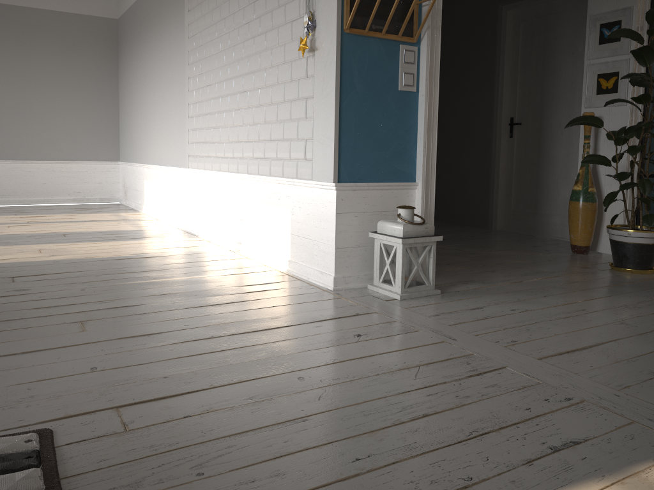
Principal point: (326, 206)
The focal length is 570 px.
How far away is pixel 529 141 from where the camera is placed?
5.65 meters

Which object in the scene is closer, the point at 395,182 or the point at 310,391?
the point at 310,391

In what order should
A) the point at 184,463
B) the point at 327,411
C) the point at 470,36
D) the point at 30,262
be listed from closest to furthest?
the point at 184,463, the point at 327,411, the point at 30,262, the point at 470,36

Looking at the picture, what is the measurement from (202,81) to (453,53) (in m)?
2.96

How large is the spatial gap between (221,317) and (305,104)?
54.4 inches

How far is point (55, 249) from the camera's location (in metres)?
4.26

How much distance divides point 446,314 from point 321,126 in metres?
1.23

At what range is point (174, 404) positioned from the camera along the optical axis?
1678mm

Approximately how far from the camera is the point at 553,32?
5.37 meters

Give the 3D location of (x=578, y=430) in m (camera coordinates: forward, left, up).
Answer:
(1.56, -0.69, -0.62)

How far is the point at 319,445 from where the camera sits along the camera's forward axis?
4.78 ft

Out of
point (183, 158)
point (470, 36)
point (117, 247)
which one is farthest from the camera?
point (470, 36)

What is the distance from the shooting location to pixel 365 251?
3229 millimetres

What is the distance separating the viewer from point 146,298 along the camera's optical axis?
2.88m

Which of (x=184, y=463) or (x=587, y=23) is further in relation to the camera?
(x=587, y=23)

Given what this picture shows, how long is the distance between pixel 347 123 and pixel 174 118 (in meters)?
3.16

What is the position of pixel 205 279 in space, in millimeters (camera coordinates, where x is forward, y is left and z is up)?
(3326, 716, -432)

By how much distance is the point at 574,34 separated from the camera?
518cm

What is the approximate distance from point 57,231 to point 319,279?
3.13m

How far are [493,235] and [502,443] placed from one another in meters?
4.18

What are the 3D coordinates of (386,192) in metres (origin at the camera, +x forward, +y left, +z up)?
(3.27, -0.34, 0.08)

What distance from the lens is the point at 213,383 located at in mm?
1830

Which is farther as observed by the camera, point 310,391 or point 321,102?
point 321,102
